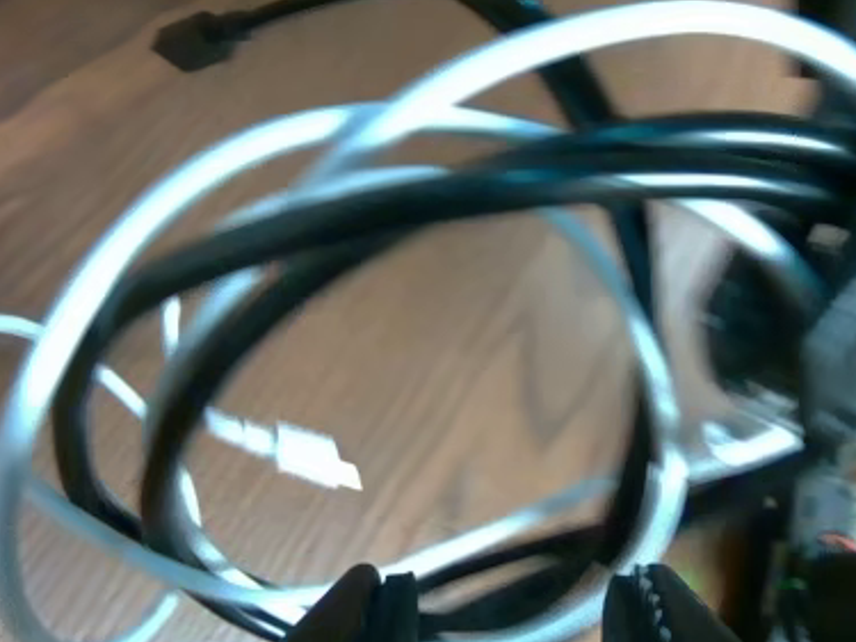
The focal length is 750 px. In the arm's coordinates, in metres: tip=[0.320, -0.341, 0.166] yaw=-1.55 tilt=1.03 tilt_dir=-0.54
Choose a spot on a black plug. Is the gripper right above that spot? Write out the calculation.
Black plug: pixel (195, 42)
Going straight down, the gripper lands at: (118, 606)
Offset right in the image ≈ -0.012 m (measured parallel to the ground, though from here the point appears right of the landing spot)
Offset up in the image ≈ 0.197 m
Image right, in the arm's axes = (cos(yaw), sin(yaw)) = (cos(-1.55), sin(-1.55)) = (0.021, -1.000)
Image up, in the arm's axes = (-sin(yaw), cos(yaw)) = (1.000, 0.021)
Move = offset right × image right + offset up × image up = -0.012 × (0.021, -1.000) + 0.197 × (1.000, 0.021) = (0.197, 0.016) m
Goal = tip + move = (0.320, -0.341) + (0.197, 0.016) = (0.517, -0.325) m
Length of the move = √(0.197² + 0.016²) = 0.198 m
Lined up (within 0.02 m)? 0.198 ≥ 0.02, so no
